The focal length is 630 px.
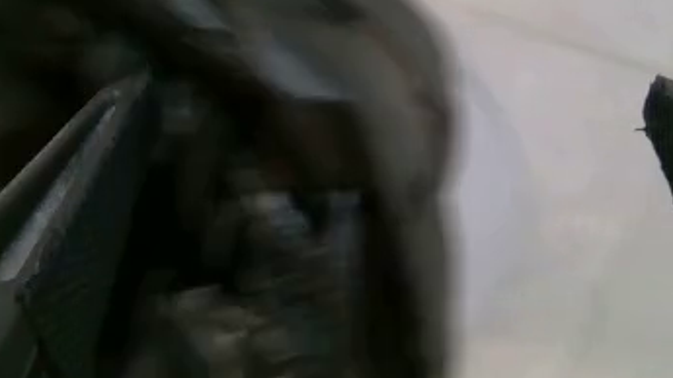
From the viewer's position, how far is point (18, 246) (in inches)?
4.01

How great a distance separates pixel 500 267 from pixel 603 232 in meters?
0.068

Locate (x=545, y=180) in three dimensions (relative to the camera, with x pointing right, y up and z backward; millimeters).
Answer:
(129, 6, -385)

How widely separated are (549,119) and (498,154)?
0.126 ft

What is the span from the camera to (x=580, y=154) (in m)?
0.373

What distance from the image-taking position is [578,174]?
1.232ft

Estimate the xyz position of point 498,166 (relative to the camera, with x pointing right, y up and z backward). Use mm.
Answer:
(103, 15, -397)

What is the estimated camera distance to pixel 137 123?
13.9 centimetres

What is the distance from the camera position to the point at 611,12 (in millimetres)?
352

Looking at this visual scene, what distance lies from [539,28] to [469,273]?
0.163 metres

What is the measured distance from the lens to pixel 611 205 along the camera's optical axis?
36.9 centimetres

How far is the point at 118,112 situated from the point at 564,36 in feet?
1.006

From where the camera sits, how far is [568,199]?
380 millimetres

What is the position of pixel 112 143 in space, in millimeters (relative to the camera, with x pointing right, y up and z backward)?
(-44, 9, -125)

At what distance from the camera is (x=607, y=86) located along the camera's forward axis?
1.179 ft

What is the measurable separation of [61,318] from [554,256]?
1.101 feet

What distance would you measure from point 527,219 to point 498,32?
119 millimetres

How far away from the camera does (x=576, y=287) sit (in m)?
0.387
